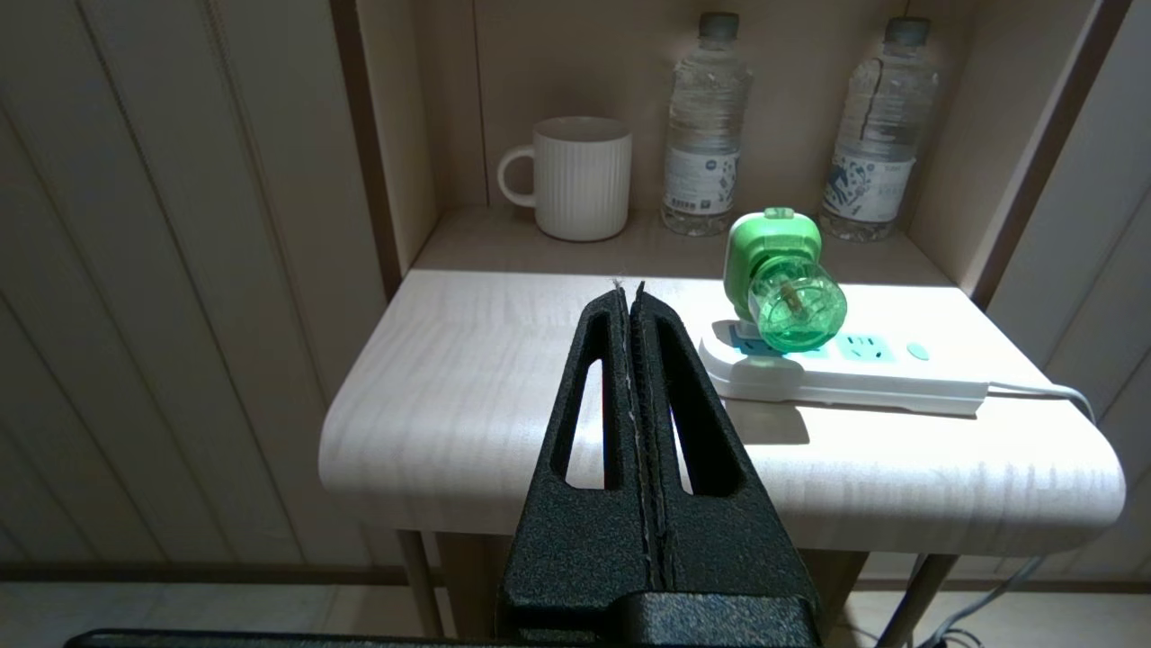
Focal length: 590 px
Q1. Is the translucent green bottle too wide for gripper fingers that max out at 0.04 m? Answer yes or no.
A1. Yes.

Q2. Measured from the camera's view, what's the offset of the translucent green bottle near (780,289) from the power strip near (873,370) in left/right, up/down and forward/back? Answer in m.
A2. Left by 0.069 m, up by 0.045 m and back by 0.041 m.

